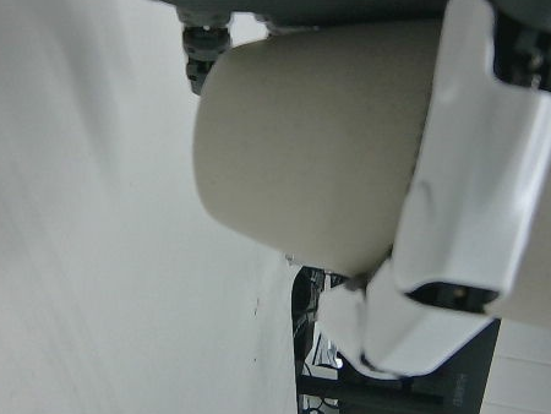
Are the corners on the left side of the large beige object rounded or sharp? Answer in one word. Rounded
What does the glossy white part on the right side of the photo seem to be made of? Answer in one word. Plastic
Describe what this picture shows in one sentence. A blurry close-up shows a large smooth beige object beside white and black gripper parts, with a pale surface on the left and dark equipment and cables near the bottom.
What's the range from the camera to the spot at pixel (x=425, y=55) (millimetres)? A rough figure will do. Return JSON. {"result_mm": 104}
what's the real distance the spot at pixel (x=396, y=184) to the spot at pixel (x=173, y=196)
(in millimetres) A rough figure will do. Return JSON. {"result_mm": 291}
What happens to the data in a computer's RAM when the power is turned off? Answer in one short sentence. It is normally lost, because RAM needs power to hold data.
Now determine: the spot at pixel (x=151, y=152) or the spot at pixel (x=396, y=184), which is farther from the camera? Return JSON. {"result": "spot at pixel (x=151, y=152)"}
